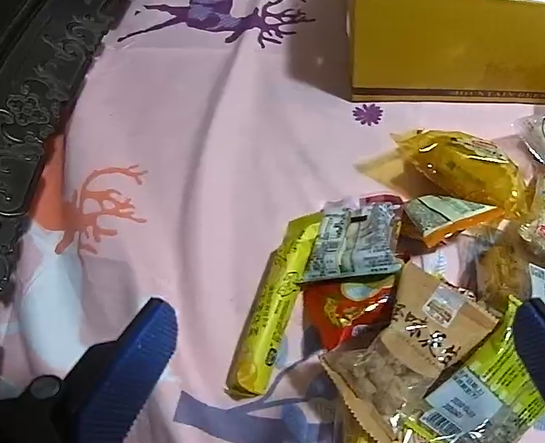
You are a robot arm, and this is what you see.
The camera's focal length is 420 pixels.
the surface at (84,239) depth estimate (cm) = 31.9
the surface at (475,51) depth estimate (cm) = 28.7
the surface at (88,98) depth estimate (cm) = 39.6
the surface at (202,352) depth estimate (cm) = 28.4
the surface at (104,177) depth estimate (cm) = 34.7
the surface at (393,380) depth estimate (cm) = 21.0
